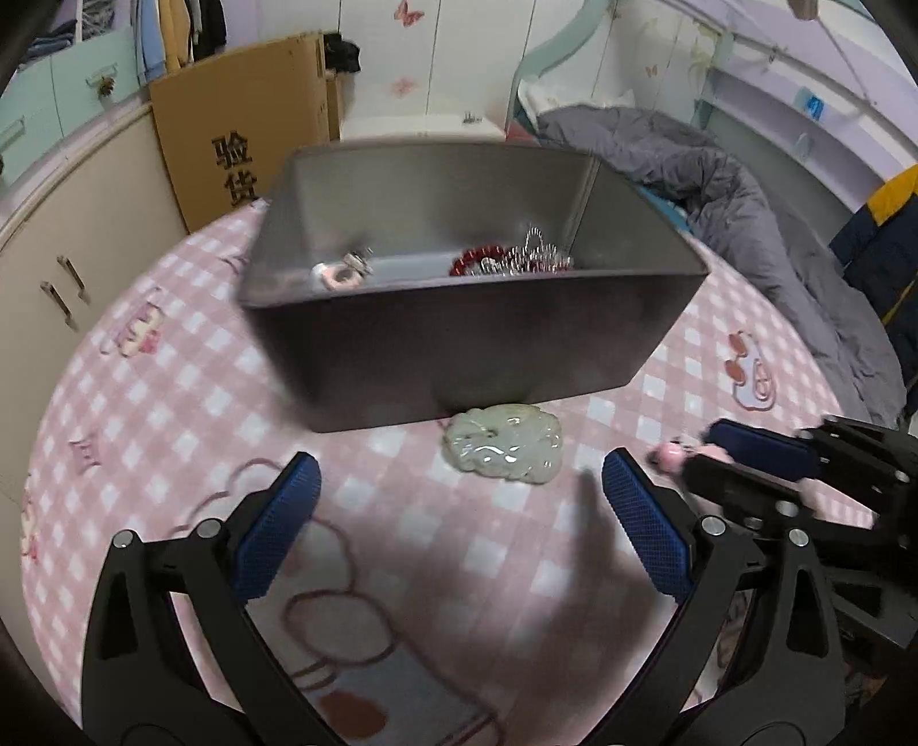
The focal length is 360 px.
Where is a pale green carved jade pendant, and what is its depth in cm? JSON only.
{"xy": [505, 445], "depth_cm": 12.2}
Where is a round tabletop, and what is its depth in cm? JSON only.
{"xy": [172, 402], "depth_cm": 11.8}
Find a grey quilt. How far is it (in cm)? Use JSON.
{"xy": [718, 190], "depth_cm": 74.9}
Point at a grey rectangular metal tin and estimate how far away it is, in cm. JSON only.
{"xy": [471, 345], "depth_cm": 9.8}
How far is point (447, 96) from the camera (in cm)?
125.4
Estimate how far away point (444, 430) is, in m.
0.128
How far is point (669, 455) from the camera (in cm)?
11.9
